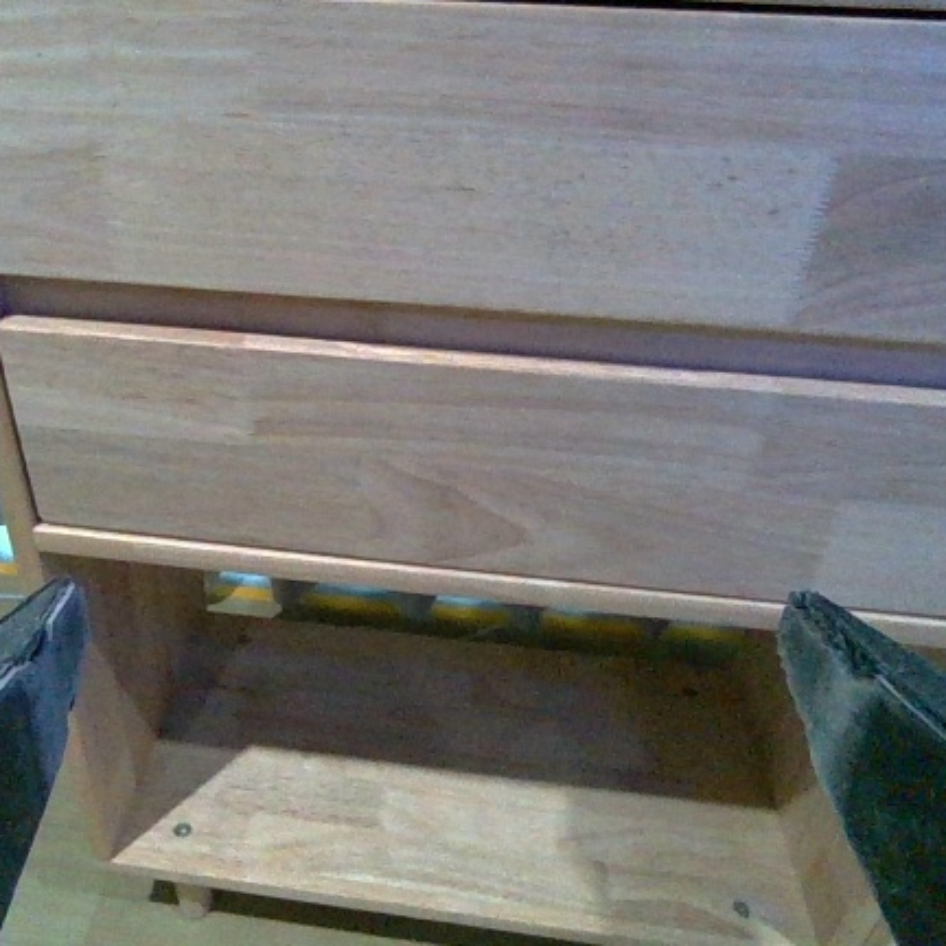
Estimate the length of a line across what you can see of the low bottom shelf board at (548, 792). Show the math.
Physical span ≈ 53.6 cm
Endpoints: (154, 752), (775, 816)
Span in pixels = √((775 − 154)² + (816 − 752)²) = 624 px
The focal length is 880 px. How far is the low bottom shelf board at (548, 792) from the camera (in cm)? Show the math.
Depth = focal length × physical span / span in pixels = 880 × 53.6 / 624 = 75.6 cm
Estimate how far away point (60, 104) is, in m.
0.376
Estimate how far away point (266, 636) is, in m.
0.905
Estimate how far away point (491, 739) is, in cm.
79.5
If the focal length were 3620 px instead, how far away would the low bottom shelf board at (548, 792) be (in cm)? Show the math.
Depth = focal length × physical span / span in pixels = 3620 × 53.6 / 624 = 310.9 cm
